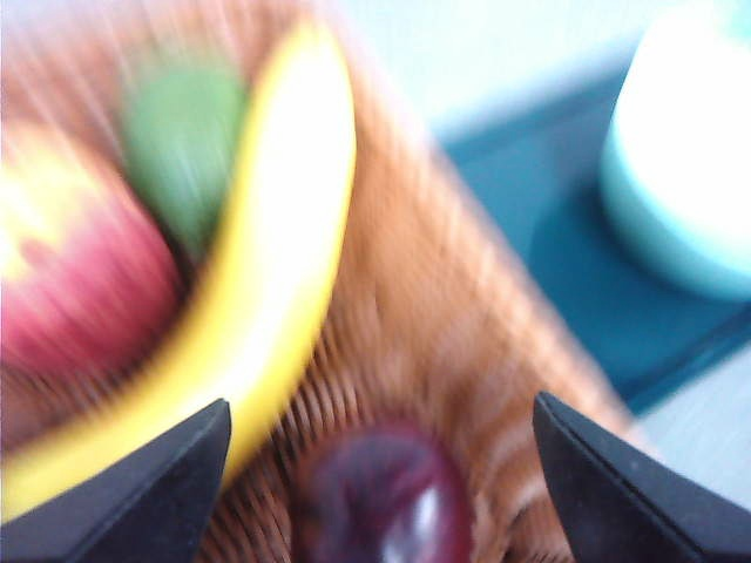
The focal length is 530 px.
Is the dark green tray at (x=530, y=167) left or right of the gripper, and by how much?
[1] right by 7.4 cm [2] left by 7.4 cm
1
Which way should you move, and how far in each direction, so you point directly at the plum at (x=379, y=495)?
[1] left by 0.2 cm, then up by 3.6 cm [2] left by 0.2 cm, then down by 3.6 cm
2
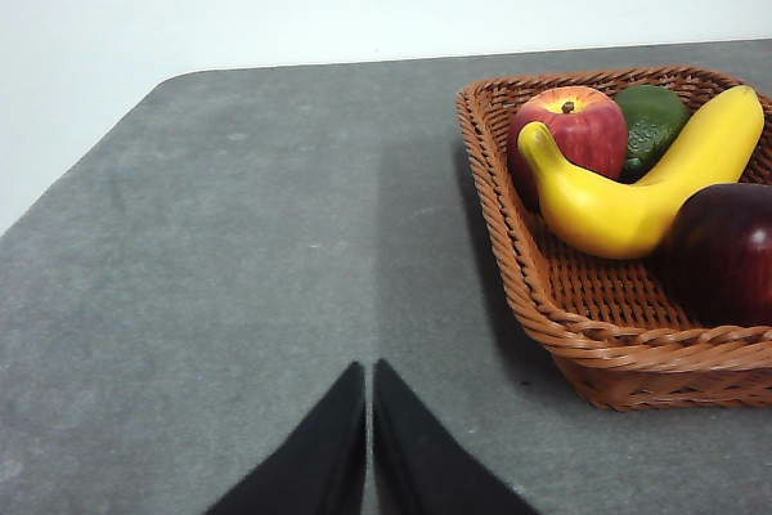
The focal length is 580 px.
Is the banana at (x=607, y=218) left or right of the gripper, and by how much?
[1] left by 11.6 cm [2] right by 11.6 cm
2
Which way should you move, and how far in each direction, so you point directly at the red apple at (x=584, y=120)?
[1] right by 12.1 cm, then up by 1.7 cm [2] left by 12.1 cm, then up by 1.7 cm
1
